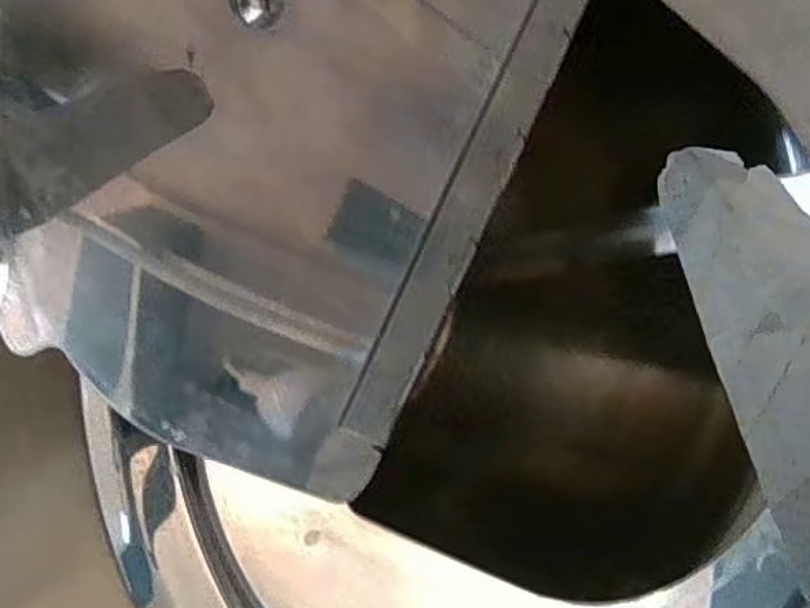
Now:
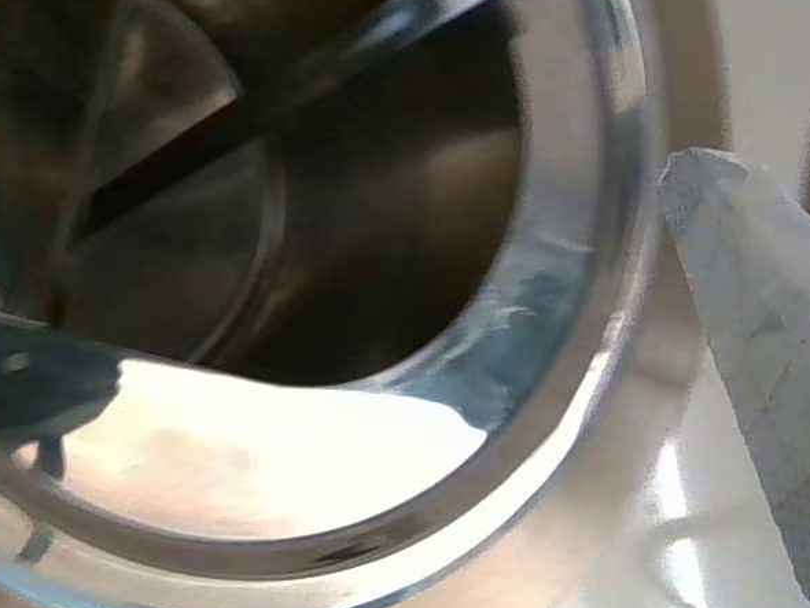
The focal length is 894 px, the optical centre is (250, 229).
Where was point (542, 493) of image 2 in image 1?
out of view
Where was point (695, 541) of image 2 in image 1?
out of view
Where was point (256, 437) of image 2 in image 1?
out of view
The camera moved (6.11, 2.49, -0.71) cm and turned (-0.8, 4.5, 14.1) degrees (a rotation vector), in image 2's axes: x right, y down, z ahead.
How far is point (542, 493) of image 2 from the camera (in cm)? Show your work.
In image 1: out of view, so can't triangulate
Depth by eye: about 25.3 cm
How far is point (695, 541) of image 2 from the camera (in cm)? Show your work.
In image 1: out of view, so can't triangulate
Depth by eye: about 28.2 cm
